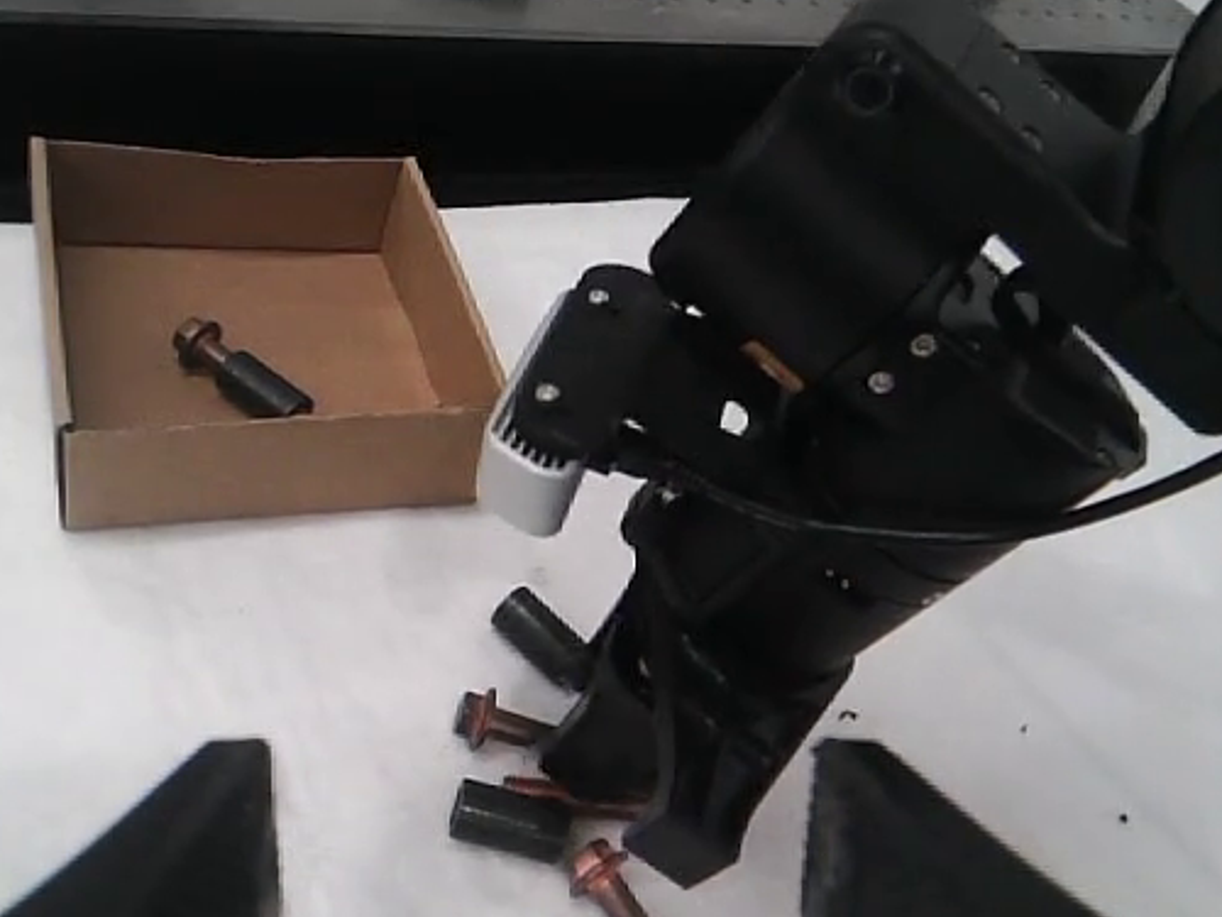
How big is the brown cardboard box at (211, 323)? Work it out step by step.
Physical size: about 15.3 cm
Edges: (44, 335), (475, 306)
Size in the image = sqrt((475 - 44)^2 + (335 - 306)^2) = 432 px
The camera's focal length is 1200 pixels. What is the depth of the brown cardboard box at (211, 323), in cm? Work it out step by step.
Depth = focal length * physical size / size in the image = 1200 * 15.3 / 432 = 42.5 cm
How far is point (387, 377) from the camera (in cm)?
49.1
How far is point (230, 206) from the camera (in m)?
0.502
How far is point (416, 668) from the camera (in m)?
0.405
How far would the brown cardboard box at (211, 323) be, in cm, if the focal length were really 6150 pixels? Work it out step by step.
Depth = focal length * physical size / size in the image = 6150 * 15.3 / 432 = 217.8 cm
